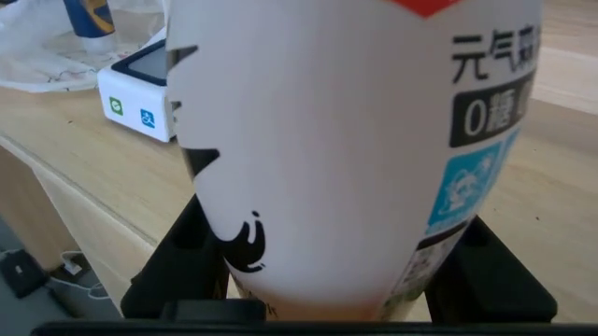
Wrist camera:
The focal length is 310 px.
The range from the camera to the surface at <148, 114> is 31.0 centimeters.
The depth of the scanner at <140, 84> exceeds that of the bottle at <336, 140> by 25.1 centimeters.
As far as I can tell, the surface at <234, 91> is 5.4 centimeters from the camera.
